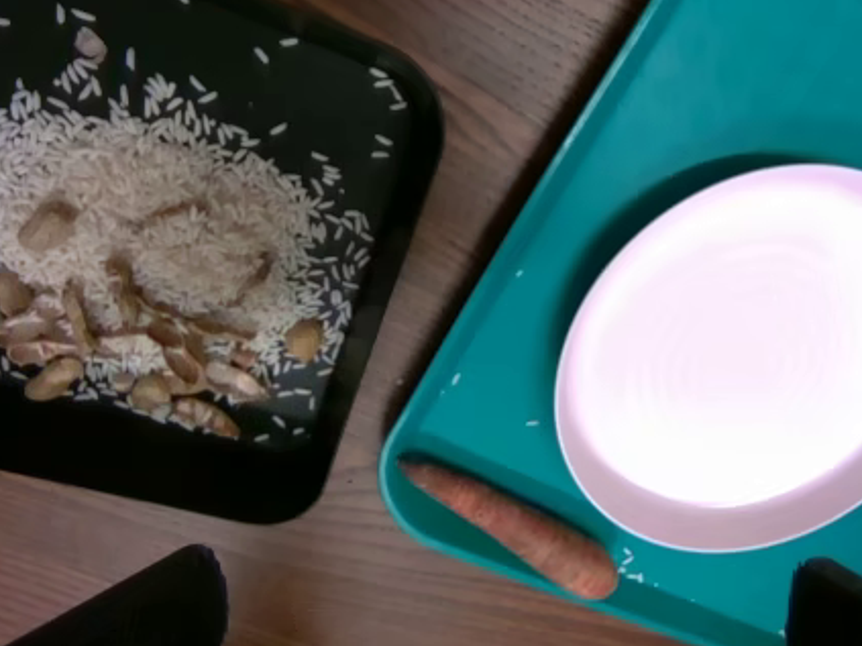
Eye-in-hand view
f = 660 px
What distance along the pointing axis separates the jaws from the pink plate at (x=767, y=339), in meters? 0.198
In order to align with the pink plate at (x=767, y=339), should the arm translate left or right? right
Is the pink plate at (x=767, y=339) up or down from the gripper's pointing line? down
